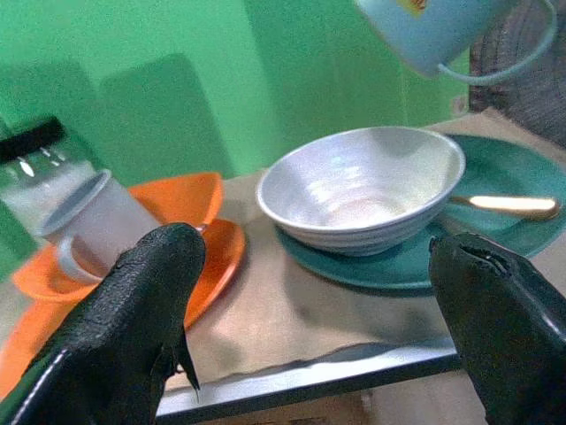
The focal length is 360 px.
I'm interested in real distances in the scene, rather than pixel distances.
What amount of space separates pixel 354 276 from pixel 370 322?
0.03m

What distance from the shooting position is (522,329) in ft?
0.21

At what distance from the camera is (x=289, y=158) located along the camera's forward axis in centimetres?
31.8

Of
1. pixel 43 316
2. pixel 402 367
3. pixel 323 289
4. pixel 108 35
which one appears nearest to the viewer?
pixel 402 367

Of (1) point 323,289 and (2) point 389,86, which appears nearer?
(1) point 323,289

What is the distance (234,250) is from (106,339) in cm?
26.0

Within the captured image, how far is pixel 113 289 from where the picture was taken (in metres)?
0.07

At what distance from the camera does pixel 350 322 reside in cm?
23.7

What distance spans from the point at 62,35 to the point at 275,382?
431 millimetres

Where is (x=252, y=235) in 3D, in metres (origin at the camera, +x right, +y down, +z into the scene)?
(-0.032, 0.022, 0.354)

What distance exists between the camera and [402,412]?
0.79 metres

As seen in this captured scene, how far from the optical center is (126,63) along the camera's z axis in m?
0.42

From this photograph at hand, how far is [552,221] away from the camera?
22.3 cm

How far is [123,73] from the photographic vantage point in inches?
16.74

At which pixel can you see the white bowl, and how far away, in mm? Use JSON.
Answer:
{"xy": [362, 187], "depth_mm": 318}

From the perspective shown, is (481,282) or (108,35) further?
(108,35)

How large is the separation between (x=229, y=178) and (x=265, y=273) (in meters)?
0.23

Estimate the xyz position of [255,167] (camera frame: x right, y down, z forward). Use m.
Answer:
(-0.040, -0.060, 0.487)
